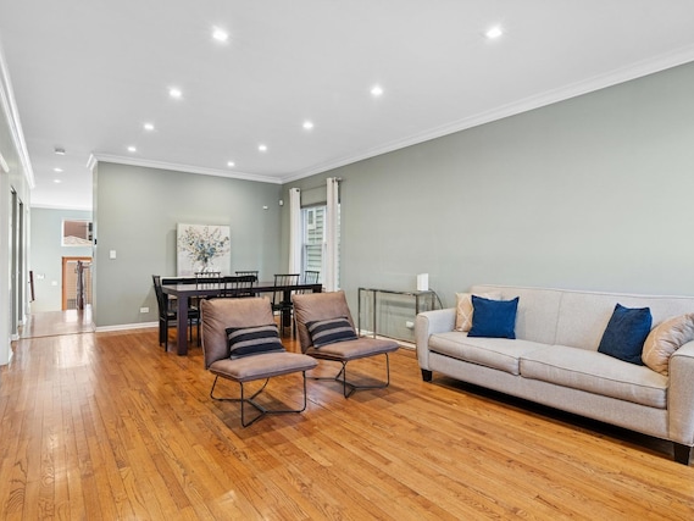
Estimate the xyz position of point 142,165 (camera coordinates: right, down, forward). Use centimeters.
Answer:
(-340, -158, 675)

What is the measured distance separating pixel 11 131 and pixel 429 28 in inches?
189

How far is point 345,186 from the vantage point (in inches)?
260

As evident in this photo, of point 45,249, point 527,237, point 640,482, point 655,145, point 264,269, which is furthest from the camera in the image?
point 45,249

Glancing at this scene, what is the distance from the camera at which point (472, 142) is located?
4657 mm

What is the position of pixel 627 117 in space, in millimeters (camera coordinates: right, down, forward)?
(2392, -1217, 3439)

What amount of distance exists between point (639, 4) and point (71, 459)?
14.8 feet

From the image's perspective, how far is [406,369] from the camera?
4491 mm

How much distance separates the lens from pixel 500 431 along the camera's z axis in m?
2.91

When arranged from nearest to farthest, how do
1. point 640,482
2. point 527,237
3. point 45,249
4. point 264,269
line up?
point 640,482 < point 527,237 < point 264,269 < point 45,249

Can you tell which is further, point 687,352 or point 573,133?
point 573,133

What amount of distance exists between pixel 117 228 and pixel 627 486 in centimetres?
705

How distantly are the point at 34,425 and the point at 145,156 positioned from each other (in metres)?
4.65

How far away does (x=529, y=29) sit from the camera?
284 cm

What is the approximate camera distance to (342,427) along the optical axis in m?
2.96

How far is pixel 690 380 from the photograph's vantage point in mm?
2387

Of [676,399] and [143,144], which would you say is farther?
[143,144]

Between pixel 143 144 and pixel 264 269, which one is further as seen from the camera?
pixel 264 269

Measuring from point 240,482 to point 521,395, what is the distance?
87.4 inches

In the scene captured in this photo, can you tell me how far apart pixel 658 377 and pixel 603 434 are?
22.5 inches

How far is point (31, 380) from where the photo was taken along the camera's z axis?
4004 mm

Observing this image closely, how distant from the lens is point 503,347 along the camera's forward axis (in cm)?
345

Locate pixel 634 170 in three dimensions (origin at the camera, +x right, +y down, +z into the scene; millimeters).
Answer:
(2428, -761, 3402)
